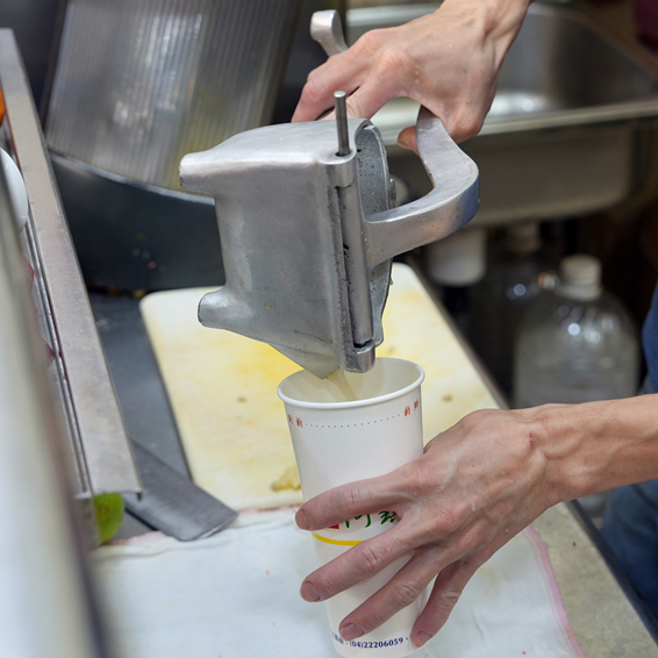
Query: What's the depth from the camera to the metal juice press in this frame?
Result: Approximately 804 mm.
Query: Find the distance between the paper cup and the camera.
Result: Approximately 850 mm.
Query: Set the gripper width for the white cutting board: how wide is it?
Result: Approximately 239 mm.
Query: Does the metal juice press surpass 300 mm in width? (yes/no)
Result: No.
